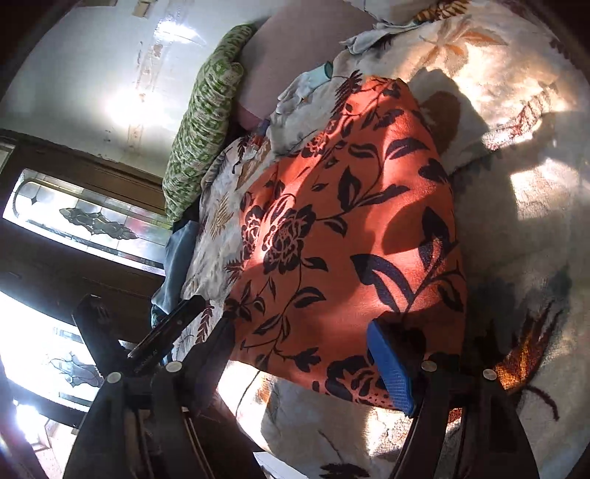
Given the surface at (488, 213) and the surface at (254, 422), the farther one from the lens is the surface at (254, 422).
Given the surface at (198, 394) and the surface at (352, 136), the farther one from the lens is the surface at (352, 136).
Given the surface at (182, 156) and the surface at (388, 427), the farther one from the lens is the surface at (182, 156).
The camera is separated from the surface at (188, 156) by 61.4 cm.
